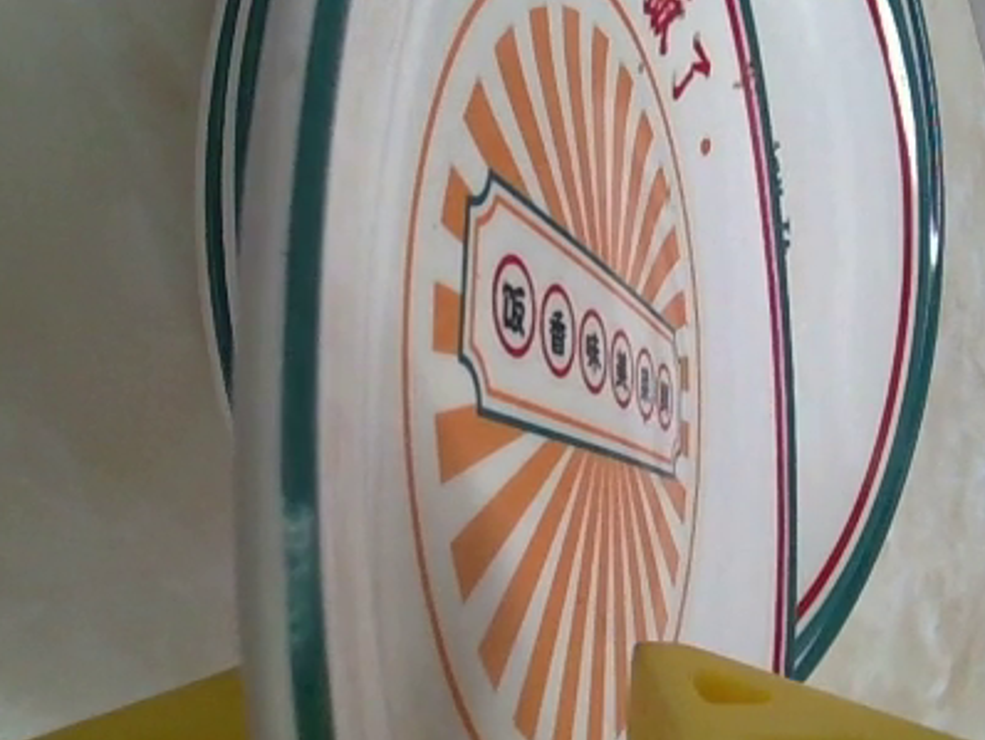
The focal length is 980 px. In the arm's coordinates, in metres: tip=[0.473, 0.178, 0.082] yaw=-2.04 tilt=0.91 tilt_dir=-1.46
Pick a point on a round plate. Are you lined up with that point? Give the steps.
Round plate: at (516, 379)
Going straight down, the gripper lands at: (488, 682)
Error right in the picture ≈ 0.012 m
Error up in the picture ≈ 0.029 m
Picture right, in the arm's axes = (cos(yaw), sin(yaw)) = (cos(-2.04), sin(-2.04)) = (-0.452, -0.892)
Picture up, in the arm's axes = (-sin(yaw), cos(yaw)) = (0.892, -0.452)
Move = error right · picture right + error up · picture up = 0.012 · (-0.452, -0.892) + 0.029 · (0.892, -0.452) = (0.020, -0.024) m
Target = tip + move = (0.473, 0.178) + (0.020, -0.024) = (0.493, 0.154) m
Length of the move = √(0.020² + (-0.024)²) = 0.031 m
Lined up (within 0.02 m)? 0.031 ≥ 0.02, so no
